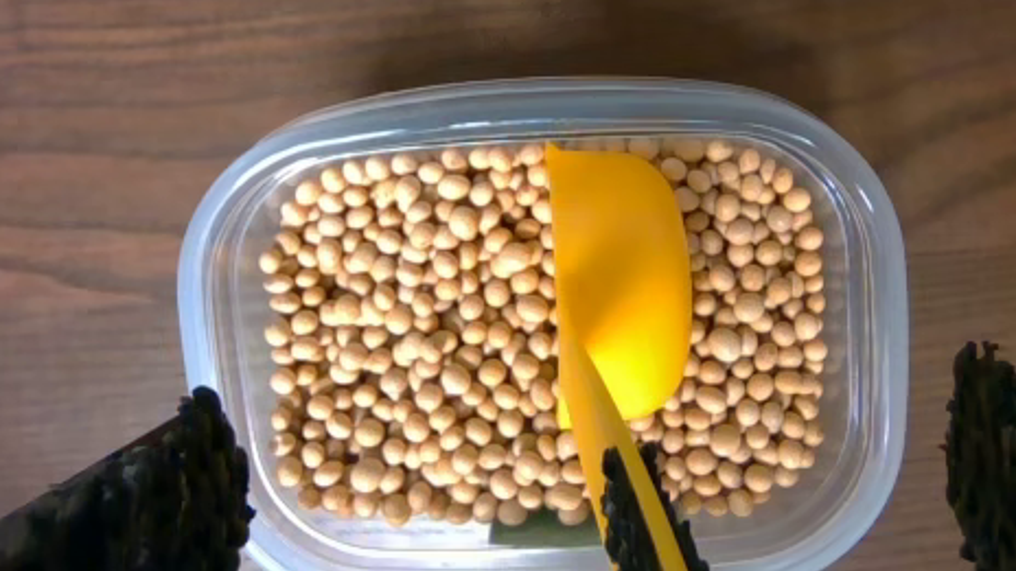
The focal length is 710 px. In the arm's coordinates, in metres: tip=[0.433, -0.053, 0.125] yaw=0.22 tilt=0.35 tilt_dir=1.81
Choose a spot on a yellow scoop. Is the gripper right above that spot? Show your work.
Yellow scoop: at (618, 228)
Where the gripper would land: (573, 349)
Gap right in the image ≈ 0.009 m
Gap up in the image ≈ 0.024 m
Image right, in the arm's axes = (cos(yaw), sin(yaw)) = (cos(0.22), sin(0.22)) = (0.976, 0.218)
Image up, in the arm's axes = (-sin(yaw), cos(yaw)) = (-0.218, 0.976)
Move = gap right * image right + gap up * image up = 0.009 * (0.976, 0.218) + 0.024 * (-0.218, 0.976) = (0.004, 0.025) m
Goal = tip + move = (0.433, -0.053) + (0.004, 0.025) = (0.437, -0.028) m
Length of the move = sqrt(0.004^2 + 0.025^2) = 0.025 m
Lined up (within 0.02 m)? 0.025 >= 0.02, so no
